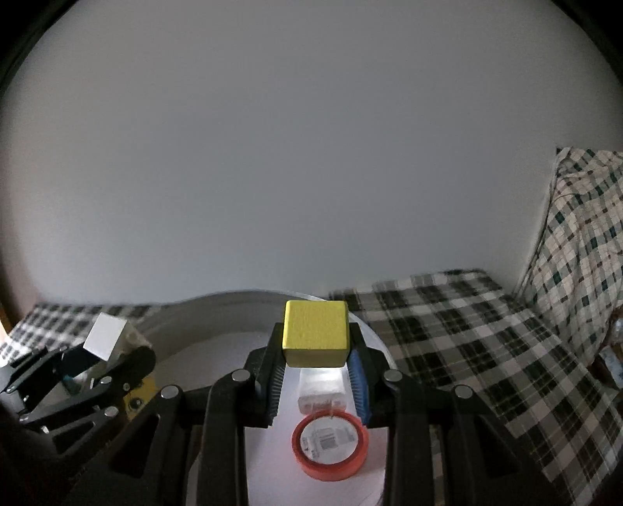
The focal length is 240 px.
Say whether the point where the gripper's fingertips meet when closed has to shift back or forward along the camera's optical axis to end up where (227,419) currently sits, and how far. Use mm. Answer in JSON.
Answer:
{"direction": "back", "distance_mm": 73}

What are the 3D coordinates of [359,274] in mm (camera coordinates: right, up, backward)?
(69, -9, -356)

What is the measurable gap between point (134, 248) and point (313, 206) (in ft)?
0.95

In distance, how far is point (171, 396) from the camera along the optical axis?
0.06 m

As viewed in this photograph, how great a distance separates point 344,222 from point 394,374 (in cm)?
26.1

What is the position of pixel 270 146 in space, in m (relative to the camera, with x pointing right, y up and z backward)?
(-0.054, 0.152, -0.265)

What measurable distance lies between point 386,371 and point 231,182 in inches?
11.11

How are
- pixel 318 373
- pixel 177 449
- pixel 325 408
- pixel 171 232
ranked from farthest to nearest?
pixel 171 232
pixel 318 373
pixel 325 408
pixel 177 449

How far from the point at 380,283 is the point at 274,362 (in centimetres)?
30.3

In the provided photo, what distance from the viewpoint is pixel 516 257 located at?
1.248ft

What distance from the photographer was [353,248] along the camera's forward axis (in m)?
0.34

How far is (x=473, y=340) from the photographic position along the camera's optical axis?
233mm

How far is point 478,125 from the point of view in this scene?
26.0 cm

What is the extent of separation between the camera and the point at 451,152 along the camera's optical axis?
0.28 m

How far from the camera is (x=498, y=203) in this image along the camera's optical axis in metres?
0.32

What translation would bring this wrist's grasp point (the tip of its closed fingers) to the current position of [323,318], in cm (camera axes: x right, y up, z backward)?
(0.3, 1.5, 2.7)

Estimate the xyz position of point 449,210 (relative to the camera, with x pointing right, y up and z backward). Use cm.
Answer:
(21.2, 9.1, -32.4)

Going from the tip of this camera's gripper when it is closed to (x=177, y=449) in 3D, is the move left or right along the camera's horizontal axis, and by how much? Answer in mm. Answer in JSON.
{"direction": "left", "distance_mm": 41}

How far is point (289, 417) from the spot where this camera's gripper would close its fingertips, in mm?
99

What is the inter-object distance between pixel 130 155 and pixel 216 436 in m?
0.37

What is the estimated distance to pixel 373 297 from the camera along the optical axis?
336 millimetres

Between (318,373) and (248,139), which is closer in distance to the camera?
(318,373)

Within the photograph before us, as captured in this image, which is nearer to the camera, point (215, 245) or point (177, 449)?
point (177, 449)

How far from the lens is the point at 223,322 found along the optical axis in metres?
0.26

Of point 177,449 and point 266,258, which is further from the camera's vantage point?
point 266,258

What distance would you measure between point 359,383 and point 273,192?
0.26 metres

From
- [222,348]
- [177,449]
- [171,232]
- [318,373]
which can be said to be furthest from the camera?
[171,232]
